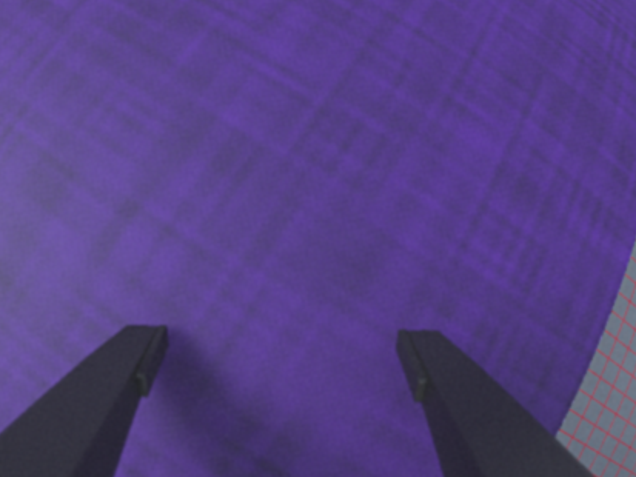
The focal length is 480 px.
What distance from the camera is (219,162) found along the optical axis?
0.357 ft

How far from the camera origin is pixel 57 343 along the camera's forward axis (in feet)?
0.315

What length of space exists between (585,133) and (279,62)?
3.58 inches

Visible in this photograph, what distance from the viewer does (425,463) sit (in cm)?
10.4

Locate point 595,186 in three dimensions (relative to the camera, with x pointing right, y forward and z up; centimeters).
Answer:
(8.0, 12.3, 1.4)

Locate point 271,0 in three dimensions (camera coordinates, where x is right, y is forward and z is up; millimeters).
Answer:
(-12, 118, 64)

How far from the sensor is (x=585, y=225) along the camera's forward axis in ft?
0.395

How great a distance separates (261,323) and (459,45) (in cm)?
9.2

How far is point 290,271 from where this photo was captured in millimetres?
107

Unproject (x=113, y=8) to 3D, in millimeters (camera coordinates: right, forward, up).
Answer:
(-55, 112, 62)

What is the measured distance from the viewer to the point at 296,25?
0.387 feet

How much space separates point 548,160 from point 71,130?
12.5 centimetres

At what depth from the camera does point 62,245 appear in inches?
3.94

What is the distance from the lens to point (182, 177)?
0.351 feet

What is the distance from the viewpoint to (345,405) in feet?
0.339
